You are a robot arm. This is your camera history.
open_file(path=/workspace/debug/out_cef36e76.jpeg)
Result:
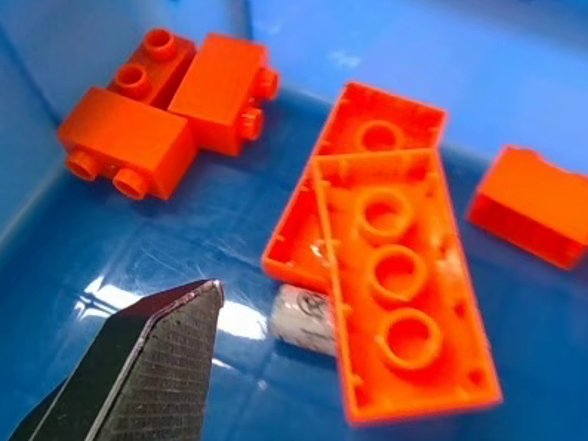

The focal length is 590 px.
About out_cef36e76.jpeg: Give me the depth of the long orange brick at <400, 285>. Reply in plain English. Close to 130 millimetres.
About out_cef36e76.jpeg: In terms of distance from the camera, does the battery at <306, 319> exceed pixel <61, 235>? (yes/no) no
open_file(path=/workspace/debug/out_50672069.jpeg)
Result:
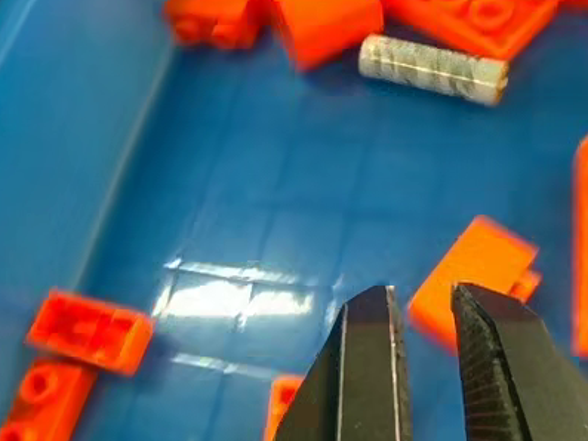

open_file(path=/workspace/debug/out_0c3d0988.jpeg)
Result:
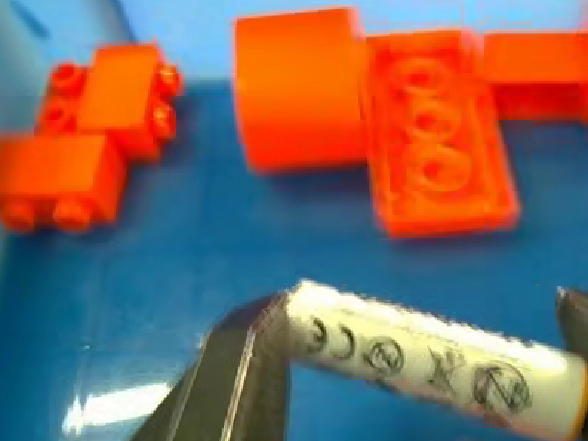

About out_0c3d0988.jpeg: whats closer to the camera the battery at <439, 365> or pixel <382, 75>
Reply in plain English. That would be the battery at <439, 365>.
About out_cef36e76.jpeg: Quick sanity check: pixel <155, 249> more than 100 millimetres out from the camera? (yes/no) yes
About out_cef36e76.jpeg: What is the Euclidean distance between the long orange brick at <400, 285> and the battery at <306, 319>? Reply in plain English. They're about 27 millimetres apart.
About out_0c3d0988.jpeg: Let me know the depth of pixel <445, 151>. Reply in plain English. Estimated at 153 millimetres.
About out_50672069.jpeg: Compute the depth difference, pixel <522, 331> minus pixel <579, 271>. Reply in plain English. Just about -81 millimetres.
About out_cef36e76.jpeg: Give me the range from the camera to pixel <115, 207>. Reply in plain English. 171 millimetres, roughly.
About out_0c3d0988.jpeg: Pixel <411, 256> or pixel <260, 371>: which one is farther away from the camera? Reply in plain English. Pixel <411, 256>, I'd say.
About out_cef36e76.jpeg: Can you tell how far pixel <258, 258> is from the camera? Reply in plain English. About 162 millimetres.
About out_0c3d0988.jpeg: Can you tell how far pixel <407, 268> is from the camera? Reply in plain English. Approximately 151 millimetres.
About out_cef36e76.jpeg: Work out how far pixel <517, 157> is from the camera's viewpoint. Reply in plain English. 157 millimetres from the camera.
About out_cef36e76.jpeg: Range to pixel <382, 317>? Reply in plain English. It's roughly 125 millimetres from the lens.
